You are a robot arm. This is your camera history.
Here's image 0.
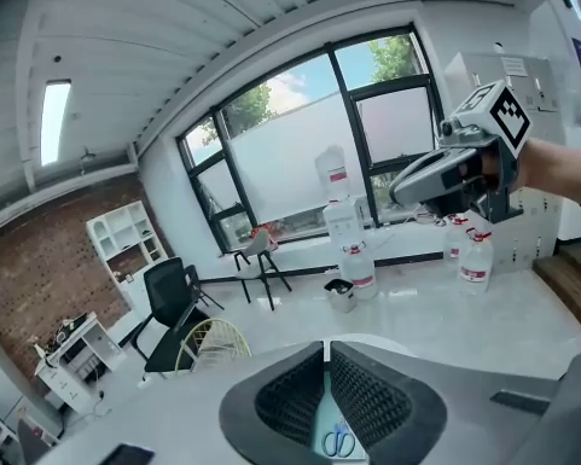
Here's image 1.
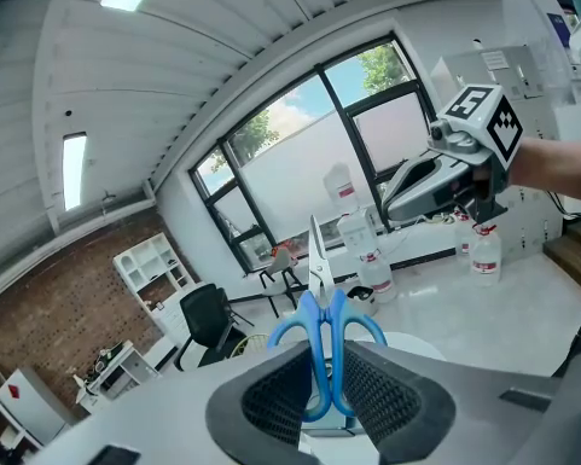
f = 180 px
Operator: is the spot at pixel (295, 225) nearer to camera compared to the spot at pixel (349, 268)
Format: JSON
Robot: {"answer": false}
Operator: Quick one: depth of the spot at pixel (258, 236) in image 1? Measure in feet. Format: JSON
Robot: {"answer_ft": 11.9}
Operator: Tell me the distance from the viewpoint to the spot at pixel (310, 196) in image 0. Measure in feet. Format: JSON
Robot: {"answer_ft": 8.9}
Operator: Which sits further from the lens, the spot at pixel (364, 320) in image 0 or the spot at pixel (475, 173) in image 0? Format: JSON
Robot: {"answer": "spot at pixel (364, 320) in image 0"}
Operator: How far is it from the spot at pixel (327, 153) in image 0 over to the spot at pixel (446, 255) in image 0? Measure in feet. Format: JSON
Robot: {"answer_ft": 5.7}
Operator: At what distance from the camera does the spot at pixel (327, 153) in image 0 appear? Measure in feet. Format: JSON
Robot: {"answer_ft": 5.8}
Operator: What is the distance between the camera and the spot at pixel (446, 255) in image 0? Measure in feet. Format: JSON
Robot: {"answer_ft": 5.2}
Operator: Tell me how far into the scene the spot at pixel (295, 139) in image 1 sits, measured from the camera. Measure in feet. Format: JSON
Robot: {"answer_ft": 8.7}
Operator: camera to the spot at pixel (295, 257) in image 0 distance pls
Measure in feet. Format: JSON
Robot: {"answer_ft": 8.8}
